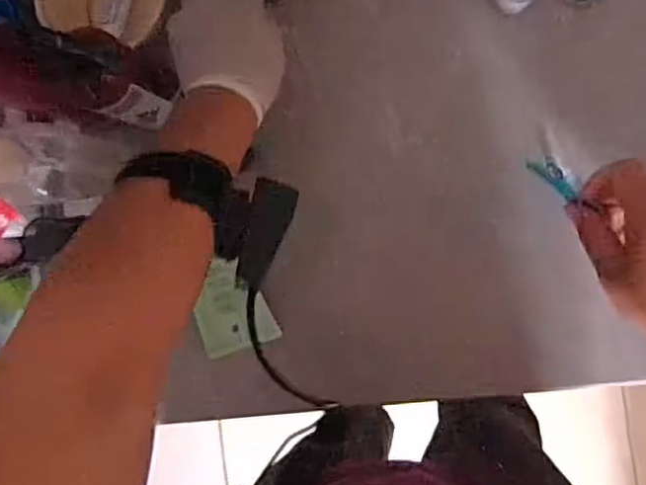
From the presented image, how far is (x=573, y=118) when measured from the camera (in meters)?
0.497

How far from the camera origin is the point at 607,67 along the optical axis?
490mm

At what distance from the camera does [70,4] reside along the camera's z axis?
51.5cm

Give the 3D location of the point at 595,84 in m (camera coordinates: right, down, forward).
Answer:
(0.221, -0.129, 0.495)

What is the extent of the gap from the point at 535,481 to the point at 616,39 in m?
0.445

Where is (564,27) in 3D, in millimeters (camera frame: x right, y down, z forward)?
(197, -176, 492)

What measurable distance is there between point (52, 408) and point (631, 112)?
457mm

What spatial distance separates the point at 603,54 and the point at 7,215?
477 mm

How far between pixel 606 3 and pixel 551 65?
64 mm

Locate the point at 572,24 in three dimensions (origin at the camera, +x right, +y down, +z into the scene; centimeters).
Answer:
(20.2, -17.8, 49.0)

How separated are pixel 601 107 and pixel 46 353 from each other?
0.437m

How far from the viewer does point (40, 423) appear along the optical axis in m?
0.286

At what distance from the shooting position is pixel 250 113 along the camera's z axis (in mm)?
415

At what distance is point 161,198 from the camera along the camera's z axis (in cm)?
36.2

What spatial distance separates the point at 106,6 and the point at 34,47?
69 millimetres

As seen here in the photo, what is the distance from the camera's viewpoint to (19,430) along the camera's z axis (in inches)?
11.02

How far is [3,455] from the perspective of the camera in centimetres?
27.3

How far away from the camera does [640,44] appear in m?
0.480
